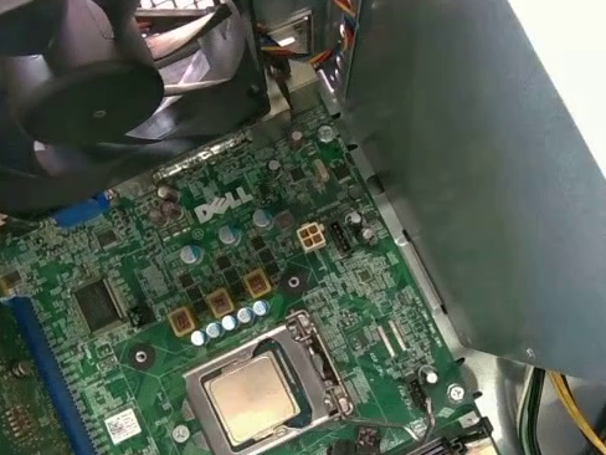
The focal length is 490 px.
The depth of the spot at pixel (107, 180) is 0.177 m.
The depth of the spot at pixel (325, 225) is 0.227 m.
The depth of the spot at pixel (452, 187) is 0.156 m.
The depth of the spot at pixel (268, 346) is 0.215 m.
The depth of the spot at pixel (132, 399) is 0.216 m.
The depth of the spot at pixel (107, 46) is 0.120 m.
